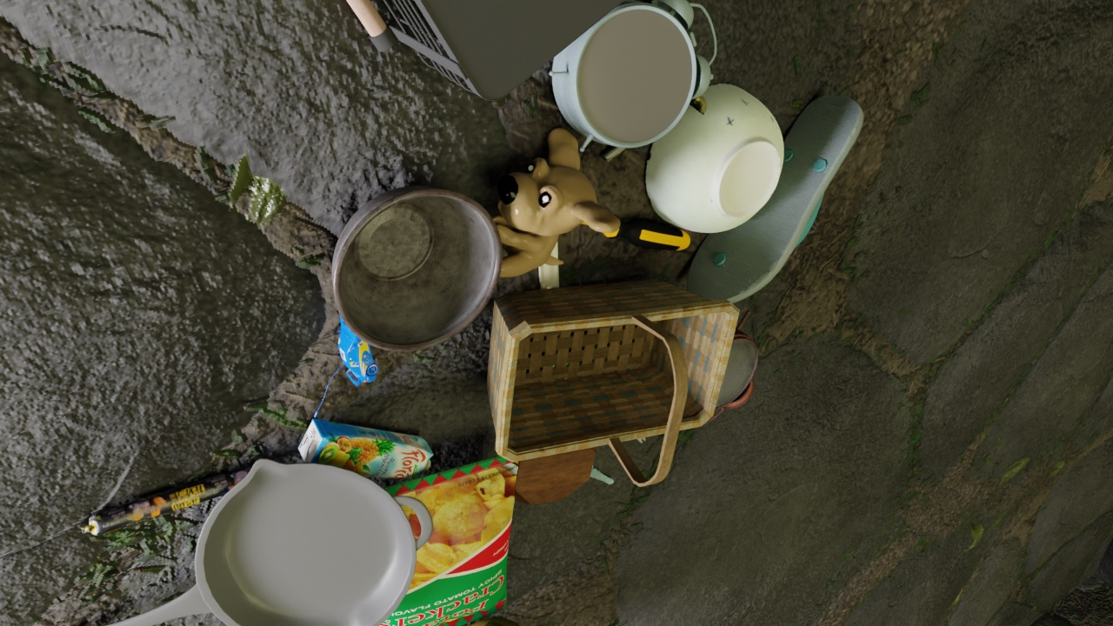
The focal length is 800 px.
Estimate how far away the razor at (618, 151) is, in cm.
75.8
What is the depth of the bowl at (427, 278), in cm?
66.7
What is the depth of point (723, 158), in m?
0.771
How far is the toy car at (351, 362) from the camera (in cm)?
69.9
